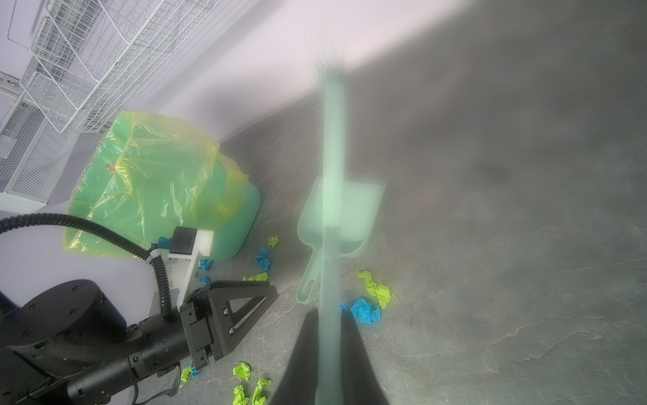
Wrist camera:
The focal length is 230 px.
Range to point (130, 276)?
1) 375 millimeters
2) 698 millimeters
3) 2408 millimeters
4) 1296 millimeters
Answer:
2)
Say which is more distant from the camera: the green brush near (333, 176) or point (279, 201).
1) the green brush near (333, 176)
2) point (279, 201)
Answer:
2)
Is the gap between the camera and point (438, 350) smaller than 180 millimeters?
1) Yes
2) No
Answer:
2)
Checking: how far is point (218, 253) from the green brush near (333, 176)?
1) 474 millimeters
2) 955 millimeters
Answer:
1)
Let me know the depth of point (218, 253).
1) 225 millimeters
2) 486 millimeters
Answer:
2)
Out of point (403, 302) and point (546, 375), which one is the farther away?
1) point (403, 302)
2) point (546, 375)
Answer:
1)
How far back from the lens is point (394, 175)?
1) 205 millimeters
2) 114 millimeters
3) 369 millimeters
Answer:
3)
